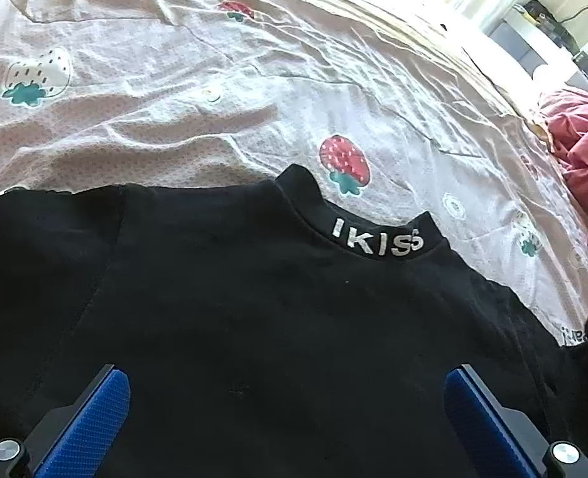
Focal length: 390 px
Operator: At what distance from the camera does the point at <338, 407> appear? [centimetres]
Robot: Approximately 21.1 cm.
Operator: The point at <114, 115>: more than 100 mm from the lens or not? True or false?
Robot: True.
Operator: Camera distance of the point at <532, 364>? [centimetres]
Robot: 30.4 cm.
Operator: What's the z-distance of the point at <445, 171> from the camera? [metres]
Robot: Maybe 0.444 m.
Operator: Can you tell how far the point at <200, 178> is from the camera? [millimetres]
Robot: Around 261 mm.
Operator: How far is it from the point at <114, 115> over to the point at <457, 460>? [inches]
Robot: 13.6 in or so.
